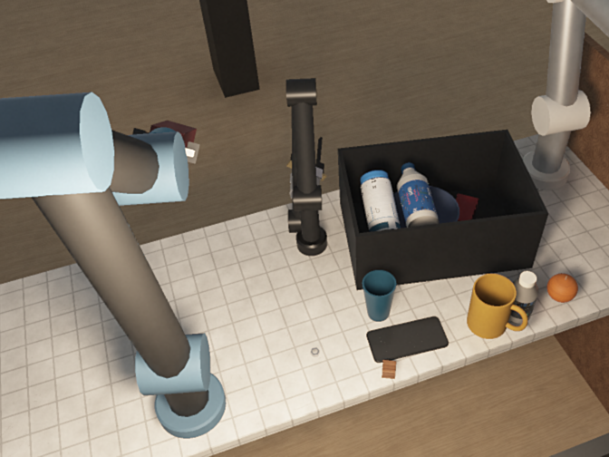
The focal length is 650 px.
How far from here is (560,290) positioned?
4.192ft

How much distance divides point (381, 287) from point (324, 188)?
3.921 feet

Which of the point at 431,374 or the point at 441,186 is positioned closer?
the point at 431,374

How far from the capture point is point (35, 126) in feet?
1.974

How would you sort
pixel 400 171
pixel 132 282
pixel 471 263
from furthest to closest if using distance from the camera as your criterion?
pixel 400 171 > pixel 471 263 > pixel 132 282

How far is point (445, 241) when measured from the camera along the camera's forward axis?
128.3 cm

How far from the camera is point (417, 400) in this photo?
1860 mm

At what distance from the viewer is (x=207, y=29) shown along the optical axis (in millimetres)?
2773

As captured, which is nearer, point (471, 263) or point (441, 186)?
point (471, 263)

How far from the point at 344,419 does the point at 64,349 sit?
836 mm

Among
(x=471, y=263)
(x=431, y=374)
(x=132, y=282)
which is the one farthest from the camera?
(x=471, y=263)

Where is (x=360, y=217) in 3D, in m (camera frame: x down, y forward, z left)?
(-0.026, 1.508, -0.129)

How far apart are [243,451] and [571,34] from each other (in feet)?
4.344

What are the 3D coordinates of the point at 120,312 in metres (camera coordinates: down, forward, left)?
(0.109, 0.866, 0.239)

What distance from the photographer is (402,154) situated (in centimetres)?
144.2

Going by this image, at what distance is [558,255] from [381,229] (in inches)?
16.20

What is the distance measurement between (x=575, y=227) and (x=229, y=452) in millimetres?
1080

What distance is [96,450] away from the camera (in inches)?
46.36

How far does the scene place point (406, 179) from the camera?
1.360 m

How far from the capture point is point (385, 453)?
176.2cm

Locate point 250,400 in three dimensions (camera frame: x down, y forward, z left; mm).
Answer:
(318, 1219, 99)

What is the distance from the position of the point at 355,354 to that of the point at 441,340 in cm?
17.0

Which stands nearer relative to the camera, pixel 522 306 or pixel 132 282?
pixel 132 282
